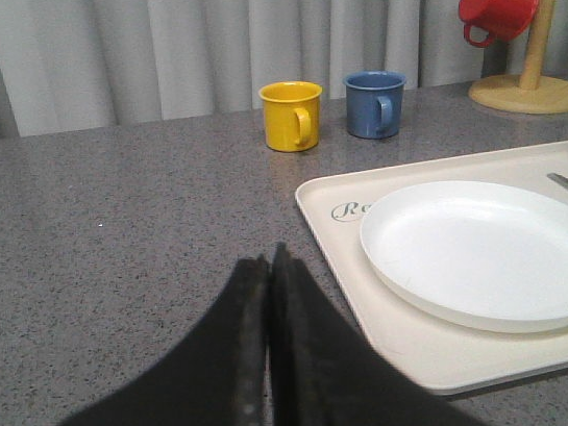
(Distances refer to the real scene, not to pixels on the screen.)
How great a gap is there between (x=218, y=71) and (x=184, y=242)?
1.258 feet

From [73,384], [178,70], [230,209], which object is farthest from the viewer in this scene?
[178,70]

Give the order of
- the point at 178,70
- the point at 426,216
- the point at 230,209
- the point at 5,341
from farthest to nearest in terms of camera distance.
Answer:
the point at 178,70 → the point at 230,209 → the point at 426,216 → the point at 5,341

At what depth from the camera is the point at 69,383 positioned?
1.085ft

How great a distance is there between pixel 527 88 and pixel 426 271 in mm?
481

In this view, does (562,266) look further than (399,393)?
Yes

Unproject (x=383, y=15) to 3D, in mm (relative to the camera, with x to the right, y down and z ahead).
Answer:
(154, -308, 783)

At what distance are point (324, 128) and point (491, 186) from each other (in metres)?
0.27

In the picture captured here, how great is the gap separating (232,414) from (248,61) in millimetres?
749

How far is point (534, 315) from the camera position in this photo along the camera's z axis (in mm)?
358

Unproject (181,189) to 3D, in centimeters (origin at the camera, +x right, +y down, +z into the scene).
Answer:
(-11.2, -2.6, 55.8)

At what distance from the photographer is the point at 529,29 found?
0.72 metres

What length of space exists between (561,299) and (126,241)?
0.35m

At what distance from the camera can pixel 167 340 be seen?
35.9 cm

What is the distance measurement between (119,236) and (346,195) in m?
0.23

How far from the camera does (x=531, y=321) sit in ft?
1.10

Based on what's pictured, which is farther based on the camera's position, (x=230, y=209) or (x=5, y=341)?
(x=230, y=209)

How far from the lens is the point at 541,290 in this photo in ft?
1.25

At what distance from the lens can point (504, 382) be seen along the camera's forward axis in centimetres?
31.6

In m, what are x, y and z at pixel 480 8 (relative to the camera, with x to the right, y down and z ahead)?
(0.257, -0.267, 0.662)

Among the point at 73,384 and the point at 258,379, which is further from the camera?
the point at 73,384

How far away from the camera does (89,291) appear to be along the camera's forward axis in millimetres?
410

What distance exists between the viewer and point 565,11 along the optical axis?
79.6 centimetres
